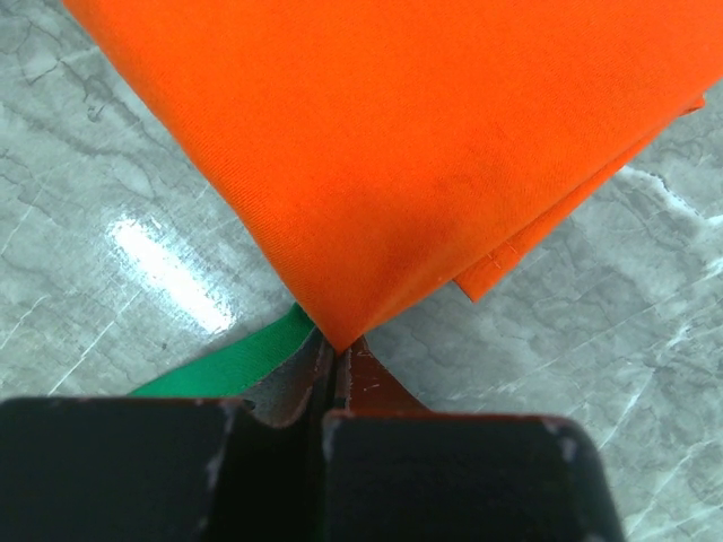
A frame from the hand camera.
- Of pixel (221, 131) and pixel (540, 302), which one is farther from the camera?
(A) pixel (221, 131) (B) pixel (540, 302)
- B
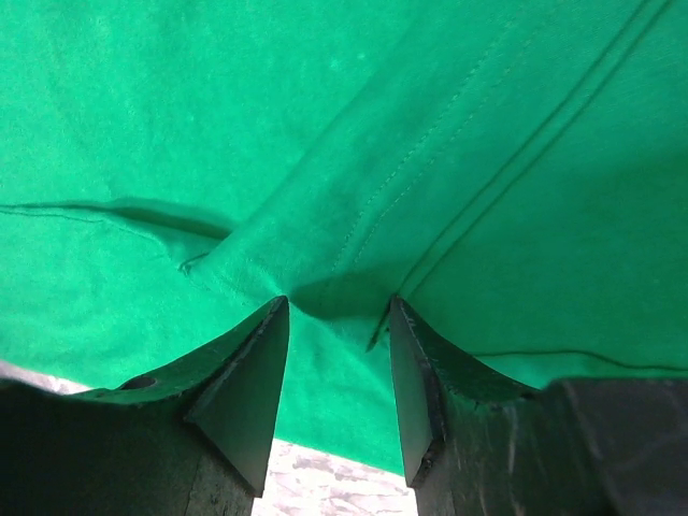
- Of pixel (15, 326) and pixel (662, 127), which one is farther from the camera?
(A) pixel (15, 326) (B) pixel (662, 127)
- A
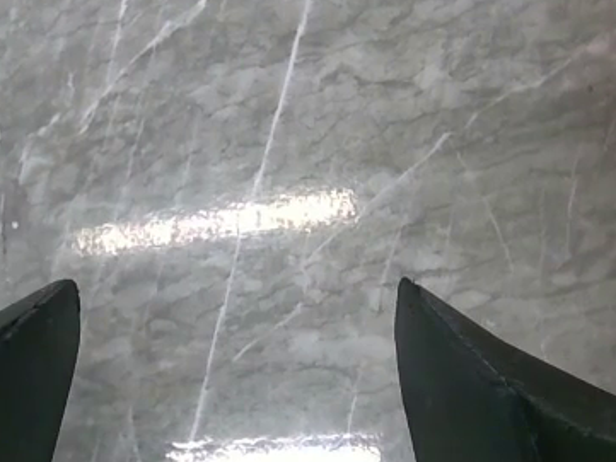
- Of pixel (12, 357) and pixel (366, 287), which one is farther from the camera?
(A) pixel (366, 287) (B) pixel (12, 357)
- A
